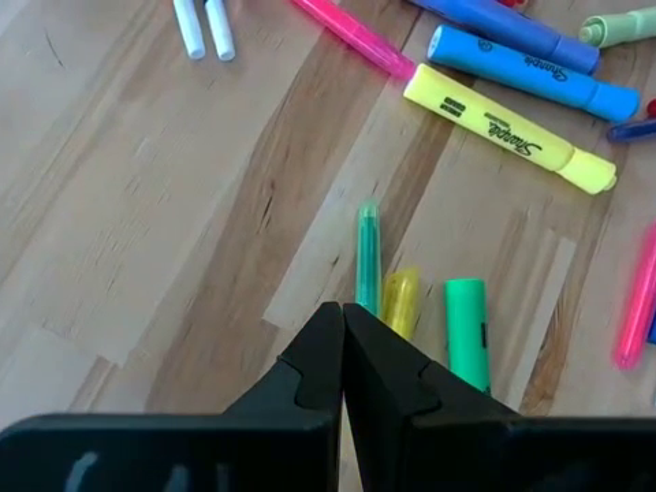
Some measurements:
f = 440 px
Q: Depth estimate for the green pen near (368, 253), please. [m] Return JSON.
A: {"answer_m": 0.215}
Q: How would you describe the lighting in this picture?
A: Bright and fairly even
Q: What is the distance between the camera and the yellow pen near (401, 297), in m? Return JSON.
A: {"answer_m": 0.214}
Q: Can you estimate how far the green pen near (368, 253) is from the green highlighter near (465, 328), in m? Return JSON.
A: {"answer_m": 0.058}
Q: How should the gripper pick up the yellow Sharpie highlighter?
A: Close the jaws gently across the middle of its barrel so it doesn't roll or slip.
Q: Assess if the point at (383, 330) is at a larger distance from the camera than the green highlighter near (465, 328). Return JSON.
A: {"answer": false}
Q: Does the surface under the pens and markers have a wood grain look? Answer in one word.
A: Yes
